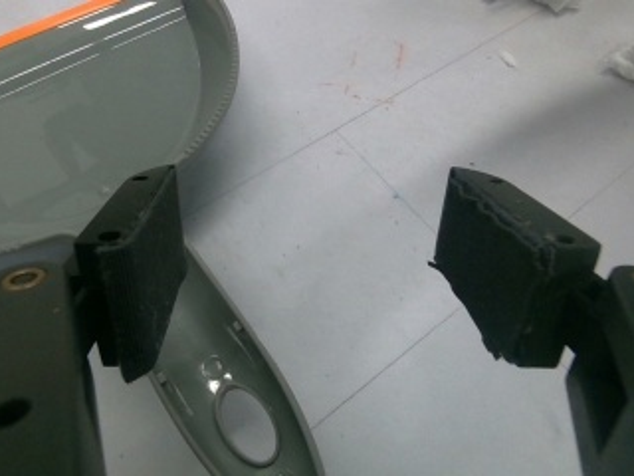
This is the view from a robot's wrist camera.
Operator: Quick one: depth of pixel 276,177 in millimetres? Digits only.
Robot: 186
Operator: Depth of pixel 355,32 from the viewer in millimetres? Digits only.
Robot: 229
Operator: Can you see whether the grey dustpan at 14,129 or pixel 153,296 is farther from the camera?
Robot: grey dustpan at 14,129
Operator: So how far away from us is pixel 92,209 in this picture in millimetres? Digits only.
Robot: 171
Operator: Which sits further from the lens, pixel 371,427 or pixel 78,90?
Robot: pixel 78,90
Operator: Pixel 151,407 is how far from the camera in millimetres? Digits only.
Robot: 139
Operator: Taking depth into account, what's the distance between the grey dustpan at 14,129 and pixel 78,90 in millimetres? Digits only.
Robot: 34
